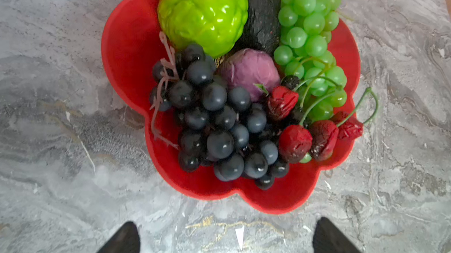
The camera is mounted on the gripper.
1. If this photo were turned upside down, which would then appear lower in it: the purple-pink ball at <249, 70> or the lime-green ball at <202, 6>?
the lime-green ball
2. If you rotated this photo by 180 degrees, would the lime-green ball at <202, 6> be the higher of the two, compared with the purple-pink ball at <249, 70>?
no
